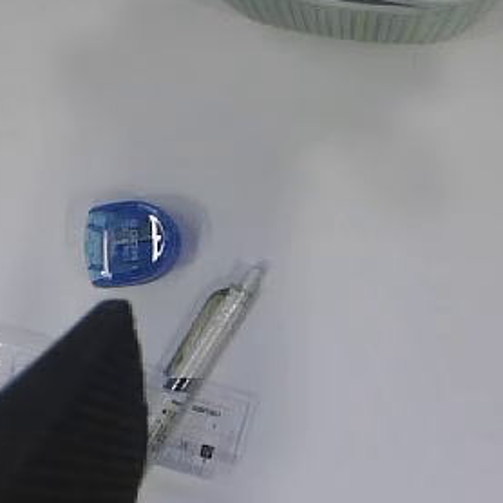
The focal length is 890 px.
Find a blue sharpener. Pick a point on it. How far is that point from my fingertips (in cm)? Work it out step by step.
Where the fingertips would meet: at (344, 321), depth ≈ 12.1 cm
Blue sharpener: at (129, 237), depth ≈ 39.2 cm
Forward = object depth - fingertip depth = 39.2 - 12.1 = 27.1 cm
Right of the fingertips ≈ -9.7 cm
Down from the fingertips ≈ 2.0 cm
Straight-line distance = √(forward² + right² + down²) = √(27.1² + (-9.7)² + 2.0²) = 28.9 cm
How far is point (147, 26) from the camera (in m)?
0.434
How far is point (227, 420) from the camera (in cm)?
39.0
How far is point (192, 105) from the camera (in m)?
0.425
